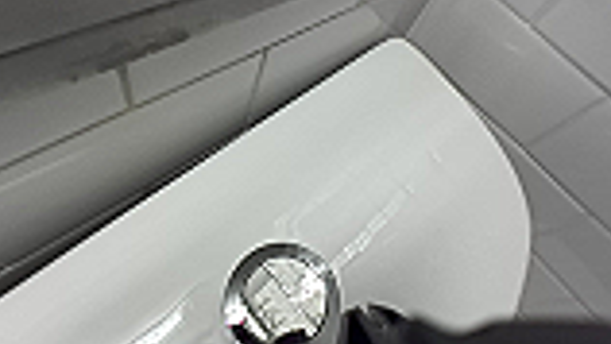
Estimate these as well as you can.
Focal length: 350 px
Input: In terms of distance to the camera, which is greater: the point at x=222, y=206 or the point at x=551, y=129?
Output: the point at x=551, y=129
Input: Next, the distance between the point at x=272, y=144 and the point at x=551, y=129.
Output: 10.4 inches
Input: Could you check which is nearer to the camera, the point at x=195, y=229 or the point at x=272, y=144?
Output: the point at x=195, y=229
Input: Tell me if the point at x=357, y=160 is beyond 26 inches from the camera.
Output: no
Input: Give the depth of the point at x=295, y=172 relative to the camera.
Output: 11.7 inches
Input: What's the range from the camera to the point at x=551, y=164?
Output: 13.2 inches
